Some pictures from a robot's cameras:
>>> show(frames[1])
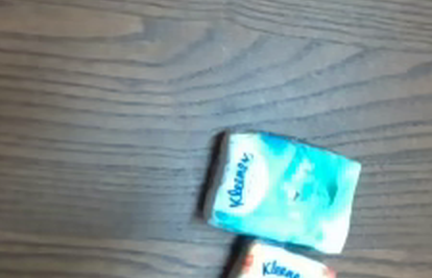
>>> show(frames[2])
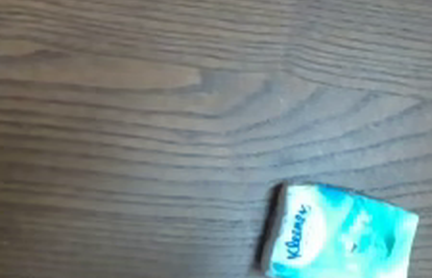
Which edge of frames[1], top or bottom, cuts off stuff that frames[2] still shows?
Top.
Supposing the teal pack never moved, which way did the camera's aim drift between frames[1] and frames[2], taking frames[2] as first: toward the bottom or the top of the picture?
The bottom.
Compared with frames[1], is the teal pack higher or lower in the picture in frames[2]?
Lower.
